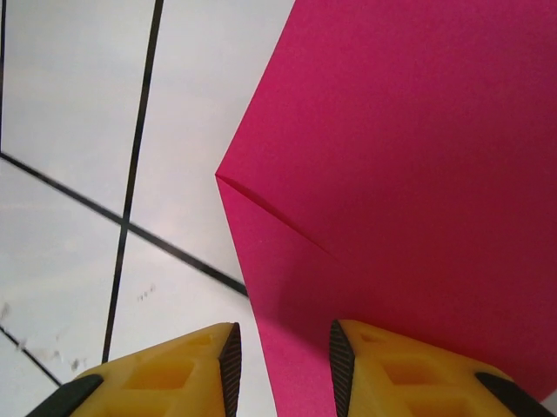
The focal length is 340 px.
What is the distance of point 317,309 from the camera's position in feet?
0.32

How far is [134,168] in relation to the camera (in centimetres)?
12.8

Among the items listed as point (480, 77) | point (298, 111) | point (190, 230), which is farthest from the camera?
point (190, 230)

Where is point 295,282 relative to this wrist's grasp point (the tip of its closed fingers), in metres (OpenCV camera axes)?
(0.003, -0.014, 0.007)

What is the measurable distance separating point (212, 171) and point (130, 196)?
4.1cm

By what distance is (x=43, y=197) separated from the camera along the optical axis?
16.0cm

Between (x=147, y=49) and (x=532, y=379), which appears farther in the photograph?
(x=147, y=49)

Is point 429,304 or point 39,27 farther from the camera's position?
point 39,27

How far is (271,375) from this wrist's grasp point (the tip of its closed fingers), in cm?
2.4

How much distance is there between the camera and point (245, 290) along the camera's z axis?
109 millimetres

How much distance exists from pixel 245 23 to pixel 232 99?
0.85 inches

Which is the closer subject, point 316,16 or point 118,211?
point 316,16

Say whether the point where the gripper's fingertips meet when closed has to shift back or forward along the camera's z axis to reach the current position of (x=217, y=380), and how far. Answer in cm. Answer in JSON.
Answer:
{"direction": "back", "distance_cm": 2.5}

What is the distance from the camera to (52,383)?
17.6 cm

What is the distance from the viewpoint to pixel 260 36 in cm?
9.6

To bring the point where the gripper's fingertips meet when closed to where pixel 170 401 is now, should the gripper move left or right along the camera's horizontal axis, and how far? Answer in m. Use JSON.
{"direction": "left", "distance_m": 0.020}

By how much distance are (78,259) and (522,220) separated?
163 millimetres

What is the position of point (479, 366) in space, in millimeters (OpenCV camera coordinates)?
(38, 29, 65)

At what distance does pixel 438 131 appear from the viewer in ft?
0.26

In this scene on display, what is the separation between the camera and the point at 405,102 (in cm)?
8.0

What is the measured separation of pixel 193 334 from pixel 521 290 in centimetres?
7.4

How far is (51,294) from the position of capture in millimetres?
166

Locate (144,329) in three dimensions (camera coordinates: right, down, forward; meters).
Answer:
(-0.053, 0.047, 0.135)

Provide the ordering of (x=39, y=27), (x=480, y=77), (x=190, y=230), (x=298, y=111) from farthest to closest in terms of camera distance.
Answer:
(x=39, y=27)
(x=190, y=230)
(x=298, y=111)
(x=480, y=77)

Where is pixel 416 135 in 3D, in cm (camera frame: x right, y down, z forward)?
(3.2, -1.8, 8.0)

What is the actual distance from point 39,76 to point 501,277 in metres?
0.19
